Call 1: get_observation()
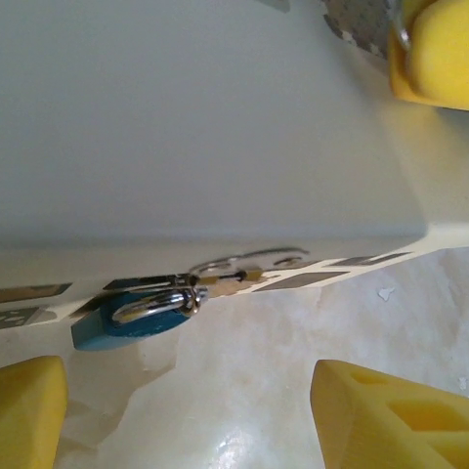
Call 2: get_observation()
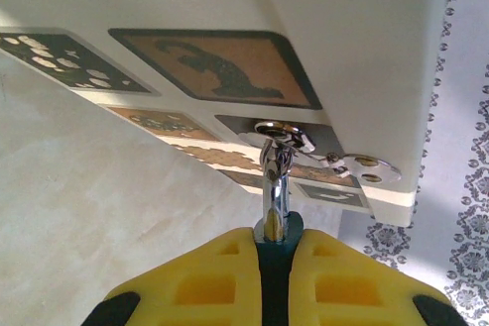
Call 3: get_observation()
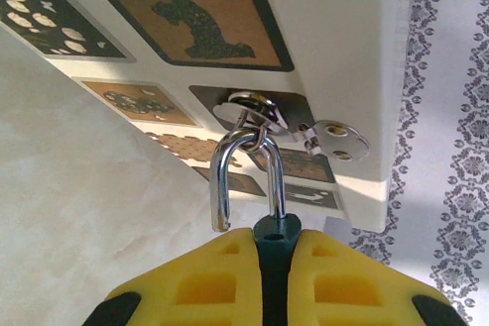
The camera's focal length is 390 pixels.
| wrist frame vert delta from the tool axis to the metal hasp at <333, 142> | 2.7cm up |
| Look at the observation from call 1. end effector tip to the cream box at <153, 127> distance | 6.6cm |
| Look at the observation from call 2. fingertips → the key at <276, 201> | 1.6cm |
